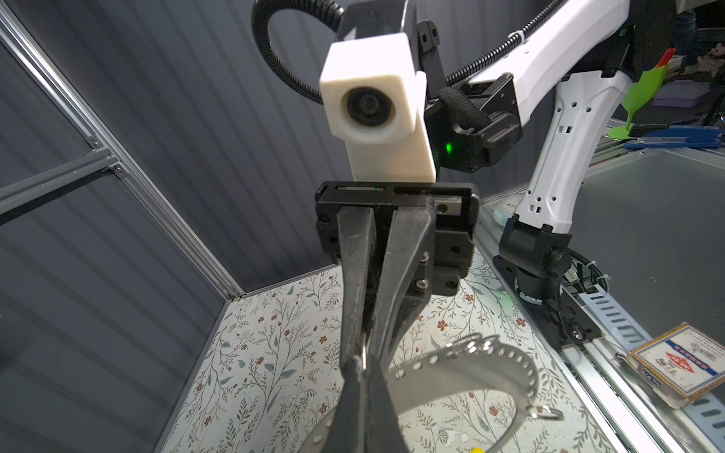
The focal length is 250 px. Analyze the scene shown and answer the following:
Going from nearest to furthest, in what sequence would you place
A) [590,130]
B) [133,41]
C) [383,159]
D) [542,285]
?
[383,159], [590,130], [542,285], [133,41]

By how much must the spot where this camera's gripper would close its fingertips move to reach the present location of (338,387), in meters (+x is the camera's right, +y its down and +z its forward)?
(-0.043, 0.219, 0.362)

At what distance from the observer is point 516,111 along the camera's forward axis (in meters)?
0.241

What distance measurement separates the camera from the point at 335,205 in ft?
0.509

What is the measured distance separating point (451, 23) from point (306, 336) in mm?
686

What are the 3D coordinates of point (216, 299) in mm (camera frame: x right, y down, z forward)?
(-447, 207, 776)

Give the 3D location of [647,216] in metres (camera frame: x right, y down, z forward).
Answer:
(0.559, -0.018, 0.499)

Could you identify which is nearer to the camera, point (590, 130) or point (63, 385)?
point (590, 130)

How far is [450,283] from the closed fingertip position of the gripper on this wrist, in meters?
0.095

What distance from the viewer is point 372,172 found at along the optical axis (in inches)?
6.34

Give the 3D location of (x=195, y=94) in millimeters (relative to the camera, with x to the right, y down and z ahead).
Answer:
(-360, -267, 547)

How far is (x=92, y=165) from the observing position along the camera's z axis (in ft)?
1.748

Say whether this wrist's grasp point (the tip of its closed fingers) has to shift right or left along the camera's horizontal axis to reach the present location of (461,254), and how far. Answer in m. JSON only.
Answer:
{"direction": "right", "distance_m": 0.063}

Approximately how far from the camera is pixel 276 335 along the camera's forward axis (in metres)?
0.604

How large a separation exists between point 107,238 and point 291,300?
0.411 meters

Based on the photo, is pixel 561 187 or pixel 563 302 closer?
pixel 561 187

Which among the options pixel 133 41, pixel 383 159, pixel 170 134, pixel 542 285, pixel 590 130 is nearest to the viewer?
pixel 383 159

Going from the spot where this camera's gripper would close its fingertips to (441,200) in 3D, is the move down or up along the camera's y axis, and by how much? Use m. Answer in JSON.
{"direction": "up", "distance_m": 0.065}

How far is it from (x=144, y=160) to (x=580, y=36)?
0.832 meters

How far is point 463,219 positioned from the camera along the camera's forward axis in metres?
0.154

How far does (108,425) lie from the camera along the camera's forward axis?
17.84 inches

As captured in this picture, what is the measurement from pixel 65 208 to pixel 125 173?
0.471 feet

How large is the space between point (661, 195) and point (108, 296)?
1145mm

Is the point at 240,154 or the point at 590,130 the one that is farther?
the point at 240,154

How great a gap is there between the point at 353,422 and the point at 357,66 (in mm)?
105

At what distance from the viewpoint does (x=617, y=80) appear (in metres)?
0.300

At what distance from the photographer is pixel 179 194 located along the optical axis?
66.4 centimetres
